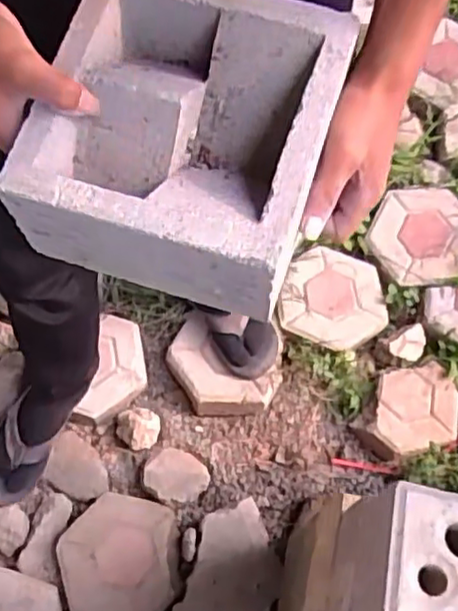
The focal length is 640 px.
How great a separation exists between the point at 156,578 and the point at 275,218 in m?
0.735

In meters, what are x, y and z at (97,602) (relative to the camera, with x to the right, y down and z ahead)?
(-0.203, 0.459, 0.928)

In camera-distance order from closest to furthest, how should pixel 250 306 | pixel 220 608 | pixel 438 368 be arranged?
pixel 250 306 → pixel 220 608 → pixel 438 368

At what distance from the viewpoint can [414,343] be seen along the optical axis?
3.938 feet

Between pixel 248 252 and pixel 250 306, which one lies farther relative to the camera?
pixel 250 306

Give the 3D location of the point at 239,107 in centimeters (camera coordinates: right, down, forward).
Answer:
(0.7, -14.5, 49.8)

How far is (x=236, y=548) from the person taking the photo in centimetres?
97.5

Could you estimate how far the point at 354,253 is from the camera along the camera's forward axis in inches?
50.29

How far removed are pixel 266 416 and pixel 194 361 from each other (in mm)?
165

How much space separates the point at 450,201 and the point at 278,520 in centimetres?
71.6

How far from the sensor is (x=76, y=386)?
0.999 metres

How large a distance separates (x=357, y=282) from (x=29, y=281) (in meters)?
0.661

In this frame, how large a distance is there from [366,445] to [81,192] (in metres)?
0.836

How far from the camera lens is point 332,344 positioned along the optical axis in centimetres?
117.0

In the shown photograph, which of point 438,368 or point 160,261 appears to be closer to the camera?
point 160,261

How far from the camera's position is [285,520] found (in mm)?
1049

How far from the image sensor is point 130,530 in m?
0.997

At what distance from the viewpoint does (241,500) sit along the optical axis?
1.047 meters

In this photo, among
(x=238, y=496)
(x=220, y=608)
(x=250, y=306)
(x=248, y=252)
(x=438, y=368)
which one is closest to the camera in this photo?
(x=248, y=252)

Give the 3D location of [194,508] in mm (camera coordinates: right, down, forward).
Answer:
(-58, 343, 1042)

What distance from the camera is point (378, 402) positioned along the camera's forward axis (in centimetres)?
113.2

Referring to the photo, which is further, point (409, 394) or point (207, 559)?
point (409, 394)

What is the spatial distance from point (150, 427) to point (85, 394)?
126 millimetres
